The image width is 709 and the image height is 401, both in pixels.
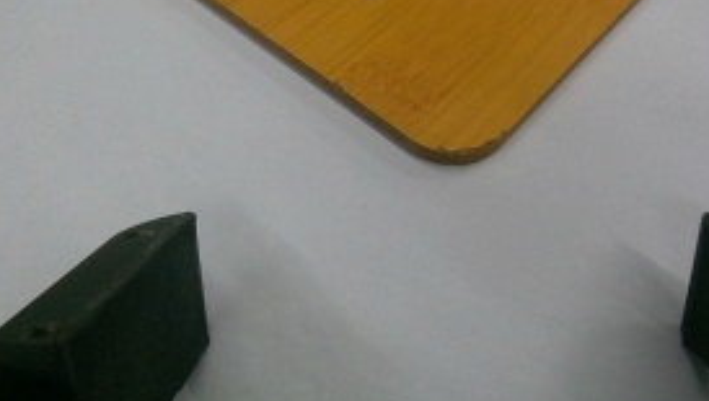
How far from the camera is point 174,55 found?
132mm

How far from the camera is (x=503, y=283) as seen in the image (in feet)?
0.330

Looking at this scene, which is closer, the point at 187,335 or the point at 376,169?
the point at 187,335

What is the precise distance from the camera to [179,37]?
0.135m

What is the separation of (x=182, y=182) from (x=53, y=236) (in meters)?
0.026

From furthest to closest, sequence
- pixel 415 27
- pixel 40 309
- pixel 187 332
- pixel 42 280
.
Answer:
pixel 415 27, pixel 42 280, pixel 187 332, pixel 40 309

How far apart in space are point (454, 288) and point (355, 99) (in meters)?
0.045

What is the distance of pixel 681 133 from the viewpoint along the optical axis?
113 millimetres

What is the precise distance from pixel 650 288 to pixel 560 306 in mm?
17

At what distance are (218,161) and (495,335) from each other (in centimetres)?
6.4

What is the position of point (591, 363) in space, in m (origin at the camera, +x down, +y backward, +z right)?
(0.028, -0.093, 0.040)

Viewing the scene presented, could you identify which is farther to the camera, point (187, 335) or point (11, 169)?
point (11, 169)

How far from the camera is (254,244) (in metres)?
0.108

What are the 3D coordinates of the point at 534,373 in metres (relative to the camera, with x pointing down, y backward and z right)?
(0.029, -0.093, 0.030)

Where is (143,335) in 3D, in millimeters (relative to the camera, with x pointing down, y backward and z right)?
(16, -69, -25)

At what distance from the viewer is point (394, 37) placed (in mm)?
126

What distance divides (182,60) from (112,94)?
0.017 m

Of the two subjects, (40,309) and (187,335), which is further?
(187,335)

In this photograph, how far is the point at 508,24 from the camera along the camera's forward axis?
0.413 feet

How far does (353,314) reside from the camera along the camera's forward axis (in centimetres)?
10.0

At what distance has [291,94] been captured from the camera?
124 mm

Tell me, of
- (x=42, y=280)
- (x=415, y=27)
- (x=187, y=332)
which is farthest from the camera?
(x=415, y=27)

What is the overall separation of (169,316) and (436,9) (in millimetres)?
91
